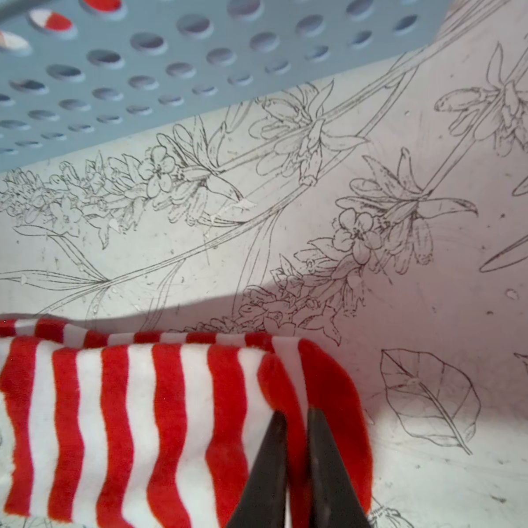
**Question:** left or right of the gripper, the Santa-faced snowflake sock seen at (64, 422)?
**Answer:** From what I can see, left.

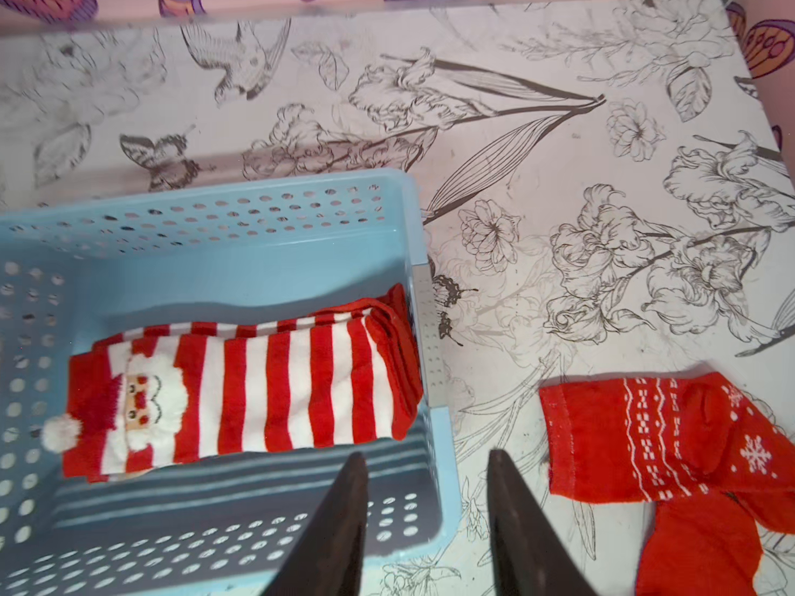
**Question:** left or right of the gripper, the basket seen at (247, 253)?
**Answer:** From what I can see, left.

